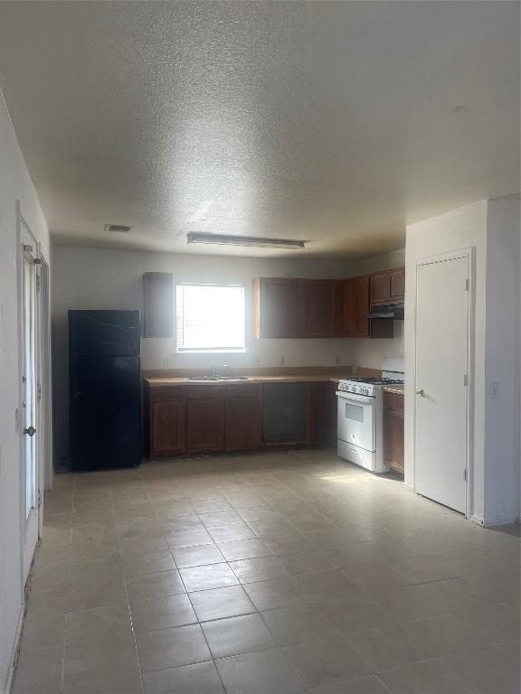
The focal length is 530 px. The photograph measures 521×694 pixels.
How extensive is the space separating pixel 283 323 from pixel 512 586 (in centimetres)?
409

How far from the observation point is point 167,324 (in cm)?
611

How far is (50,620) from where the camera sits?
8.45 ft

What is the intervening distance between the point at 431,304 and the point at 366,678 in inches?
118

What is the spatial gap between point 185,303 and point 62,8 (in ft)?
15.9

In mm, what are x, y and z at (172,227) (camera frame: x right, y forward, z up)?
(-789, 4730, 1073)

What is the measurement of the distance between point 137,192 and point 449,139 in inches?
80.0

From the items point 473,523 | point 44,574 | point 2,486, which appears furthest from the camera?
point 473,523

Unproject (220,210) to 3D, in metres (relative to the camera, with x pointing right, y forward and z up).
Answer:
(-0.31, 4.10, 1.06)

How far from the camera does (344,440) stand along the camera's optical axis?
584 cm

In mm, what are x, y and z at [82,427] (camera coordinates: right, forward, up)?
(-1796, 5340, -818)

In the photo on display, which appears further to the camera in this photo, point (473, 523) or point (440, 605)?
point (473, 523)

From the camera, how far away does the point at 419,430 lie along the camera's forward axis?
15.0ft

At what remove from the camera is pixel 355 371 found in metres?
6.95

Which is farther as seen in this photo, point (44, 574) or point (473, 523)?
point (473, 523)

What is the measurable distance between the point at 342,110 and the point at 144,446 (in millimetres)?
4769

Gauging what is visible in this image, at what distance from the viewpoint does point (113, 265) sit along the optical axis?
603 cm

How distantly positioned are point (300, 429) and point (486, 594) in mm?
3547

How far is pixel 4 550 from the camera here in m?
2.08

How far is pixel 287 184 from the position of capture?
11.3ft

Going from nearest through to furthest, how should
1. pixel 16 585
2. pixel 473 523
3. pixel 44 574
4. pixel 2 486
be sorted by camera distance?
pixel 2 486 < pixel 16 585 < pixel 44 574 < pixel 473 523

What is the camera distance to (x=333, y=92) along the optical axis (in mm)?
2109
